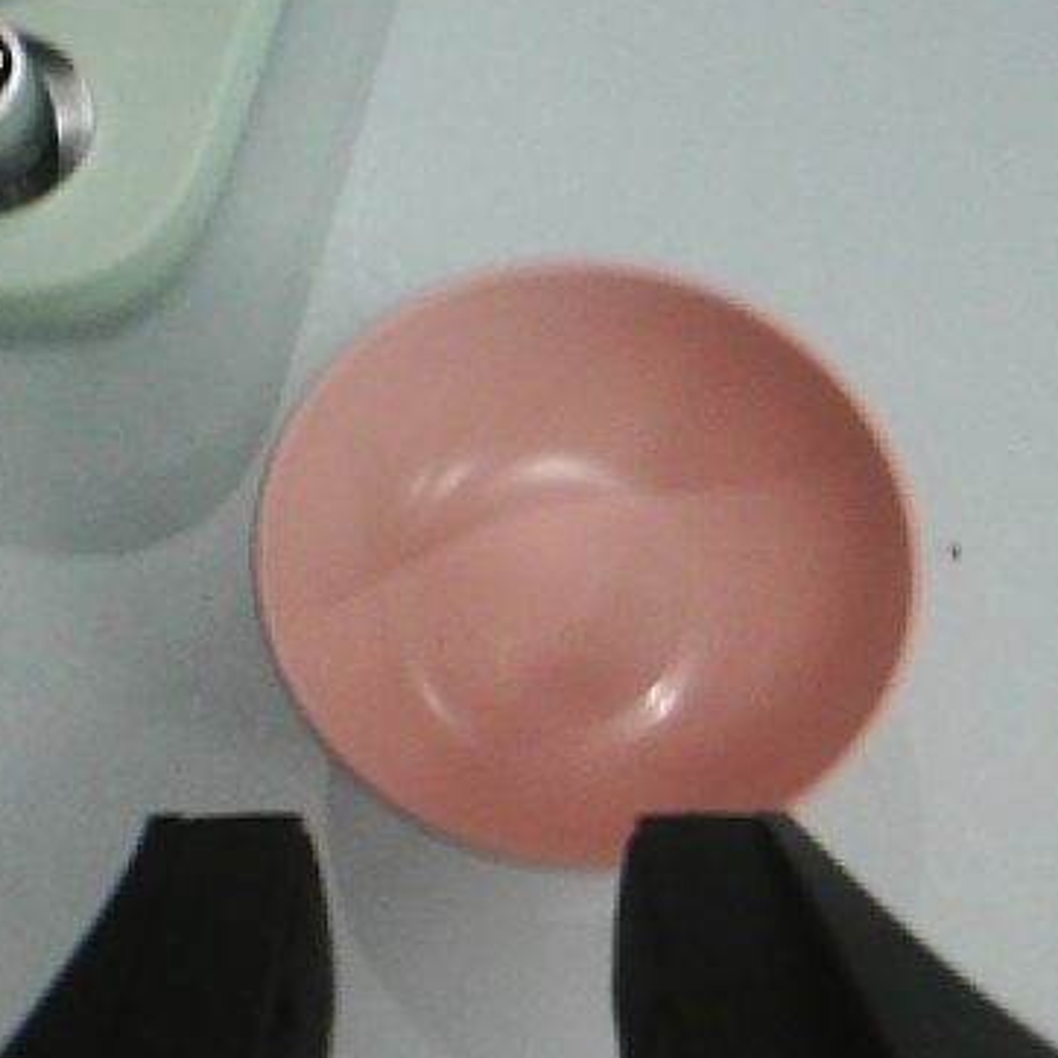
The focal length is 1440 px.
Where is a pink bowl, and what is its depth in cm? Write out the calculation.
Location: (585, 547)
Edges: (274, 655), (890, 460)
Size in the image = √((890 - 274)² + (655 - 460)²) = 646 px
Actual size ≈ 13.7 cm
Depth = focal length × actual size / size in the image = 1440 × 13.7 / 646 = 30.5 cm
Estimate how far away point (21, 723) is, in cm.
33.6
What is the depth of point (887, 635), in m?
0.295
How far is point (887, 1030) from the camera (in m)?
0.080
